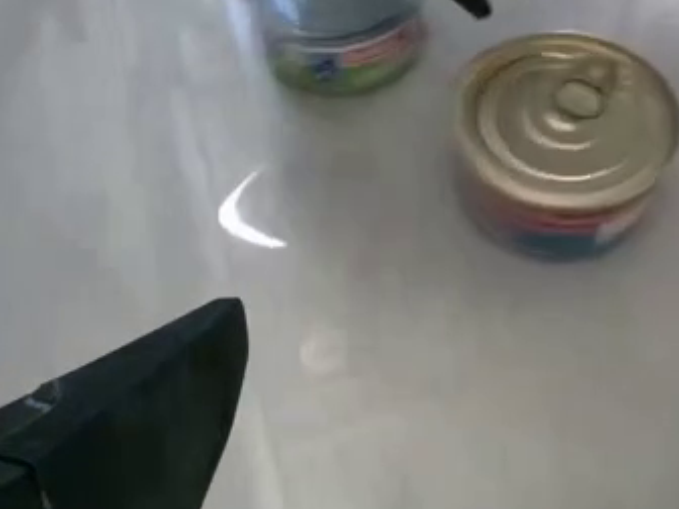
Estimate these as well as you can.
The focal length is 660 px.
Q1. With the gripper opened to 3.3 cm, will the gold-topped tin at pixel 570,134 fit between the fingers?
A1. no

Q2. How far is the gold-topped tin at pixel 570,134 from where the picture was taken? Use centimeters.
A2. 24.4 cm

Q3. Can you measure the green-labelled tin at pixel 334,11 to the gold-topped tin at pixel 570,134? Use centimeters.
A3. 12.9 cm

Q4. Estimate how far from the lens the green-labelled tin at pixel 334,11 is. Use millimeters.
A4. 300 mm

